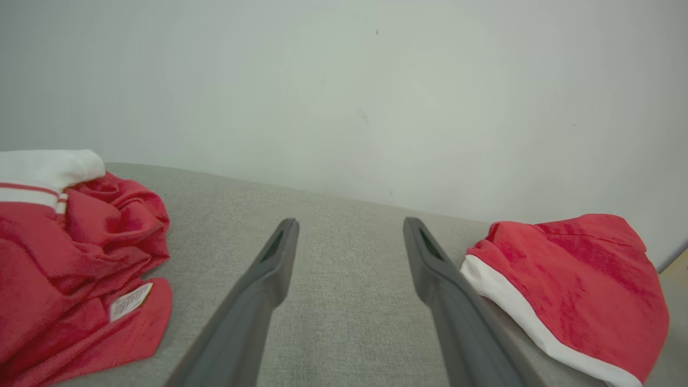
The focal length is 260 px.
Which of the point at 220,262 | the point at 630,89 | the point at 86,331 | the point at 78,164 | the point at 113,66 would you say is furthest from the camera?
the point at 630,89

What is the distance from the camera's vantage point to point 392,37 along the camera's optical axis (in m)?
0.50

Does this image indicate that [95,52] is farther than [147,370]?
Yes

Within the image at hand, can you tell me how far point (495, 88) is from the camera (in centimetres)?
57.0

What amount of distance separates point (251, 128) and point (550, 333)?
552 millimetres

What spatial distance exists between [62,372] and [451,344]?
7.00 inches

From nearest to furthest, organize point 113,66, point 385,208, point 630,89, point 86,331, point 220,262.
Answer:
point 86,331 → point 220,262 → point 385,208 → point 113,66 → point 630,89

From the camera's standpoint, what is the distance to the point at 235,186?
0.34 metres

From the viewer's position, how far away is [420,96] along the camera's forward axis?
1.843 ft

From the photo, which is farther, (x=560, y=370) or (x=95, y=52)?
(x=95, y=52)

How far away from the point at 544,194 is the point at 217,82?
2.838ft

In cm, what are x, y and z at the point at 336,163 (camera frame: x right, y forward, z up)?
(-1.1, 61.2, 5.4)

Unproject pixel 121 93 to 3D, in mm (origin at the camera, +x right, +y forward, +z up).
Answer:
(-418, 495, 178)

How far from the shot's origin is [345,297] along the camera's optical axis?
210mm

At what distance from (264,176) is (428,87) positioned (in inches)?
15.88

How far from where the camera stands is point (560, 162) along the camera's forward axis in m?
0.68

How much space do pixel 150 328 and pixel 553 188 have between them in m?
0.91

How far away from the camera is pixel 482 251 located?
10.39 inches

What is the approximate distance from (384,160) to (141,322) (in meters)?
0.54

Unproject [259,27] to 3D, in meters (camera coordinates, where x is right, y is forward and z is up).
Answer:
(-0.145, 0.472, 0.285)

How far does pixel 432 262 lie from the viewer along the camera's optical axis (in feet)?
0.26

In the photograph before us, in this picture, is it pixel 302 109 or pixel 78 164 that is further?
pixel 302 109

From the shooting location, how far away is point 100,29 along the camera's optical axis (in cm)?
44.1
